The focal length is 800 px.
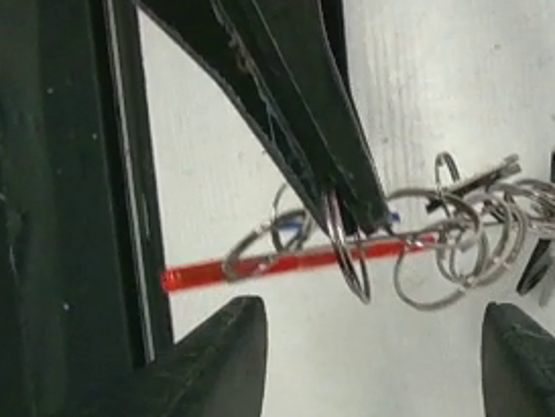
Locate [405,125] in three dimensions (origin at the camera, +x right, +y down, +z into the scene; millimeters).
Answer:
(58, -38, 358)

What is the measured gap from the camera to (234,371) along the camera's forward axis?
0.402 feet

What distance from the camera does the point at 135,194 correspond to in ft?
1.357

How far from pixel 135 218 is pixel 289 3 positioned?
0.990 feet

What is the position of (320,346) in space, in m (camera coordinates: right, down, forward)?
(0.021, 0.065, 0.377)

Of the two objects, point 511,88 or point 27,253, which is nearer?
point 511,88

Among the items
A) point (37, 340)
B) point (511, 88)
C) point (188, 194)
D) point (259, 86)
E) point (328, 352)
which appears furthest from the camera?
point (37, 340)

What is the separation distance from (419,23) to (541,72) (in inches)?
2.31

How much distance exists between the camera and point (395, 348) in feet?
1.190

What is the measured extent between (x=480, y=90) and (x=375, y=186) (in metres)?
0.220

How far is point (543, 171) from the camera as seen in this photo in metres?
0.336

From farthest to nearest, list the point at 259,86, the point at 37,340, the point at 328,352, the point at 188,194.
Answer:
1. the point at 37,340
2. the point at 188,194
3. the point at 328,352
4. the point at 259,86

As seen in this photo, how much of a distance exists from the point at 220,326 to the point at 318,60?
4.5 cm

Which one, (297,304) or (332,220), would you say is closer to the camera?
(332,220)

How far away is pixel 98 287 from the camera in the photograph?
1.384ft

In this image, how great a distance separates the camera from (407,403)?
1.185 feet

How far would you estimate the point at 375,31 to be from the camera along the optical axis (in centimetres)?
36.2

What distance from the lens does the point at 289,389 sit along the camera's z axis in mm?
384

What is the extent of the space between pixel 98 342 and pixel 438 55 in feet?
0.732

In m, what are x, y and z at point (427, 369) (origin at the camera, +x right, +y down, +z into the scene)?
(0.068, 0.073, 0.357)

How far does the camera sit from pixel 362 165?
13.9 cm

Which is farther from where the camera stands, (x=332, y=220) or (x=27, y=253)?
(x=27, y=253)

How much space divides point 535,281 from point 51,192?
9.75 inches
